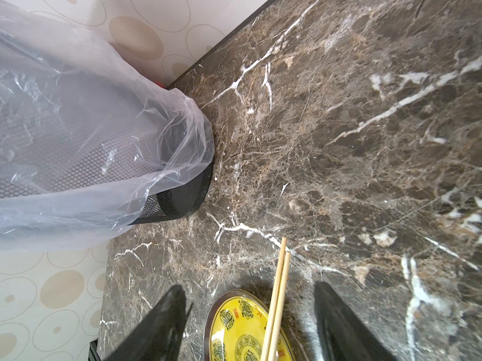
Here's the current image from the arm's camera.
distance from camera to the yellow dish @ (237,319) (cm):
26.4
the yellow dish in-plane fingertip correction (cm):
left 1.7, down 18.3
